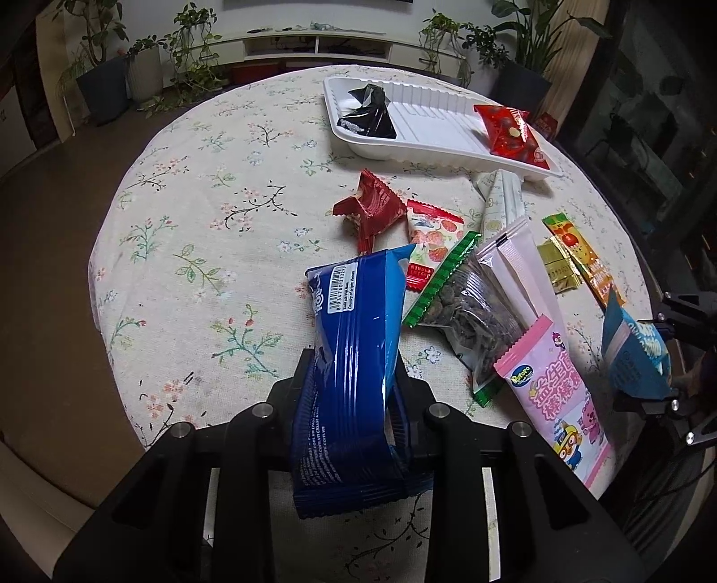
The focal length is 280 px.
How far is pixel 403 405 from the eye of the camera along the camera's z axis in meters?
0.081

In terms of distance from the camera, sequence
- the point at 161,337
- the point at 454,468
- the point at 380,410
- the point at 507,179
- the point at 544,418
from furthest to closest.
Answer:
the point at 507,179, the point at 161,337, the point at 544,418, the point at 380,410, the point at 454,468

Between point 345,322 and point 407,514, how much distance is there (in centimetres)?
10.5

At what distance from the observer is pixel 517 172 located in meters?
0.266

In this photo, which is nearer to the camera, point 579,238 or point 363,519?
point 363,519

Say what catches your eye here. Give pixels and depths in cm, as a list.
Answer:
- tray (430, 135): 29.6 cm

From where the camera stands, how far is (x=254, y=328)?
15.0 cm

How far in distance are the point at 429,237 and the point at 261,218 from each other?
0.123 m

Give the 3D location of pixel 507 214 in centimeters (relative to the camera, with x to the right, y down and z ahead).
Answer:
(11.5, -5.3, 17.3)

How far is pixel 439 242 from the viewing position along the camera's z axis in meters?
0.185

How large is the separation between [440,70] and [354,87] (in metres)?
1.939

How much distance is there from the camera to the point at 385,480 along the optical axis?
0.234 ft

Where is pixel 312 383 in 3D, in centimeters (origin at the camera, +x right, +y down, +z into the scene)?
(-1.4, 3.5, 9.6)

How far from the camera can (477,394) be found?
13.8cm

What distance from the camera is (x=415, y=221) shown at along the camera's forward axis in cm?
19.5

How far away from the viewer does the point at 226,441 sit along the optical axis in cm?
6.1

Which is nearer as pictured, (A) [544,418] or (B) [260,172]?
(A) [544,418]

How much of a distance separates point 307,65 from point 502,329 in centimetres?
214.9
